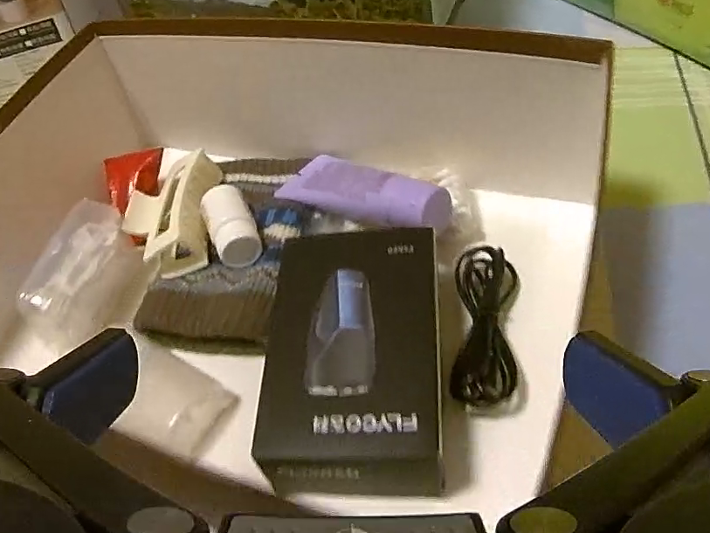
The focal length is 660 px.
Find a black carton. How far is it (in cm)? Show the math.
Position in the image: (355, 343)
Opposite edges: (265, 364), (438, 361)
Span in pixels = √((438 - 265)² + (364 - 361)²) = 173 px
Physical span ≈ 7.8 cm
Depth = focal length · physical span / span in pixels = 660 · 7.8 / 173 = 29.8 cm
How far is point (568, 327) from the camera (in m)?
0.321
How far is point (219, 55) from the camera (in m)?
0.399
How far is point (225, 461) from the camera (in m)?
0.298
